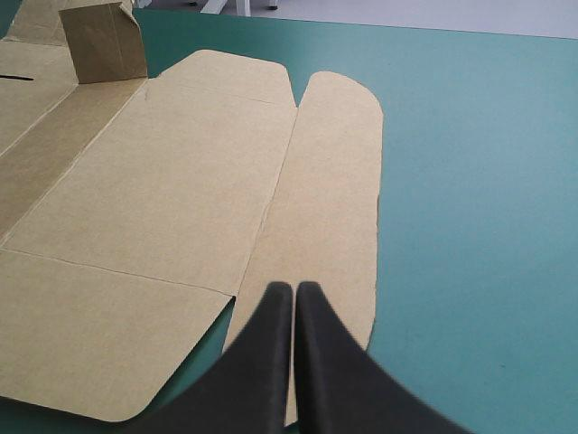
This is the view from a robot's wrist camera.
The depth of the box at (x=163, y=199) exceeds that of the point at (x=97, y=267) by 5.9 cm.
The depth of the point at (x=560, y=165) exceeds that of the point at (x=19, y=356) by 15.9 cm.
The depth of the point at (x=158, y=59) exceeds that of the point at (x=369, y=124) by 11.8 cm.
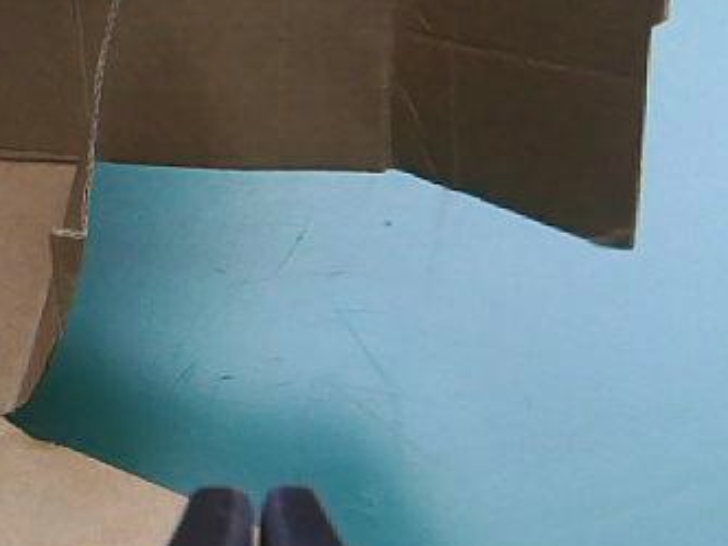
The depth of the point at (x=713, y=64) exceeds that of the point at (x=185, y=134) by 20.9 cm.
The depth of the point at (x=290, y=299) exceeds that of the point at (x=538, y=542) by 7.0 cm.
